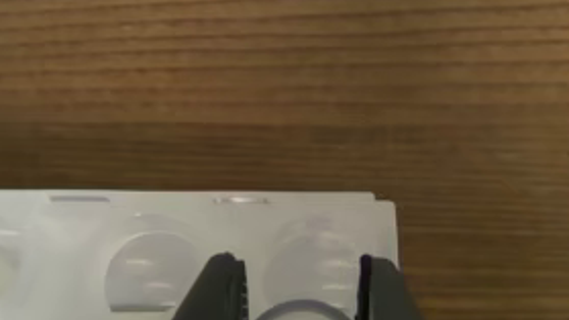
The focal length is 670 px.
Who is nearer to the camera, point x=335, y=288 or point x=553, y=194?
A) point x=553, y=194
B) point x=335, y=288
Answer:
B) point x=335, y=288
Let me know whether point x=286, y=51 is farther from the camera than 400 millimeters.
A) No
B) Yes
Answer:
A) No
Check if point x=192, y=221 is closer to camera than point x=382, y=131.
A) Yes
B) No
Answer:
A) Yes
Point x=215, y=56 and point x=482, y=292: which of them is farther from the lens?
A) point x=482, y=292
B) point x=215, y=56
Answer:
B) point x=215, y=56
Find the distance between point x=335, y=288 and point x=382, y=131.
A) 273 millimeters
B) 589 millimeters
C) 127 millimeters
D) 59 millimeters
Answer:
C) 127 millimeters
